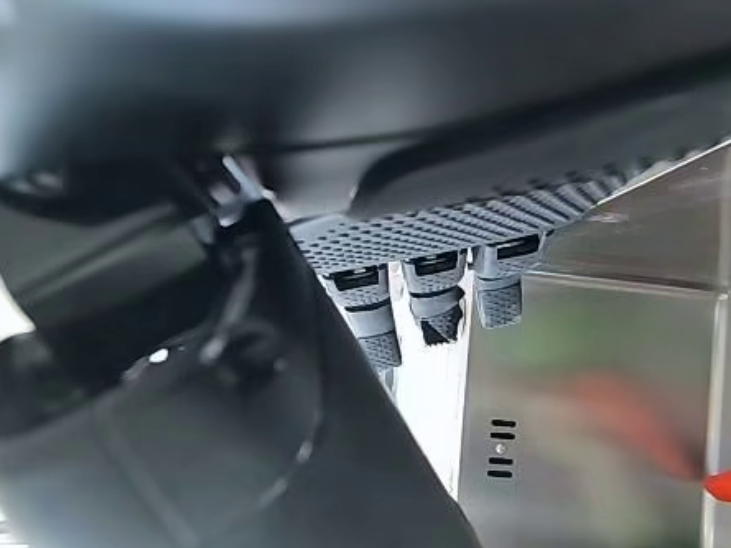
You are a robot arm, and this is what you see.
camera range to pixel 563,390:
0.383 m
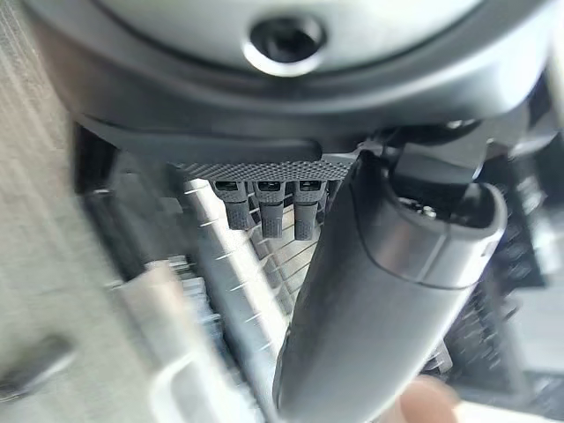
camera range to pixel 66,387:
0.539 m
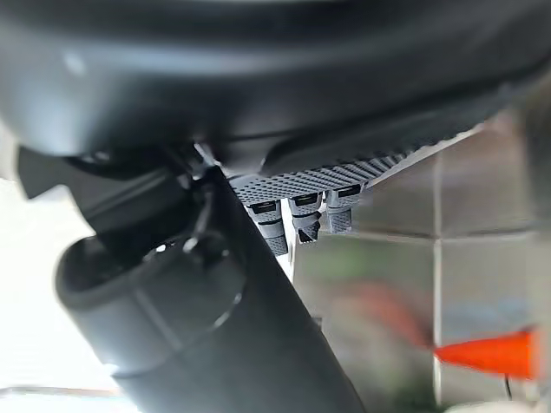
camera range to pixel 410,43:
0.048 m
